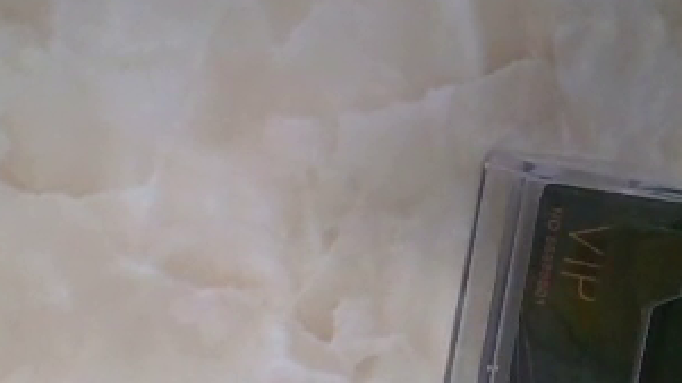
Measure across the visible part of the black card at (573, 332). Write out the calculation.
Physical size ≈ 3.3 cm
Opposite edges: (512, 314), (640, 353)
Apparent size = √((640 − 512)² + (353 − 314)²) = 134 px
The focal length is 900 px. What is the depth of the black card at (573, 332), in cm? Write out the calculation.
Distance = focal length × physical size / apparent size = 900 × 3.3 / 134 = 22.2 cm
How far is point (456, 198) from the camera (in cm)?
21.4
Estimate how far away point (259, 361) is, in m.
0.179
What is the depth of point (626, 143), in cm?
26.7
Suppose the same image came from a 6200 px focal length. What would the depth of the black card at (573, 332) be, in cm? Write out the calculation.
Distance = focal length × physical size / apparent size = 6200 × 3.3 / 134 = 152.7 cm
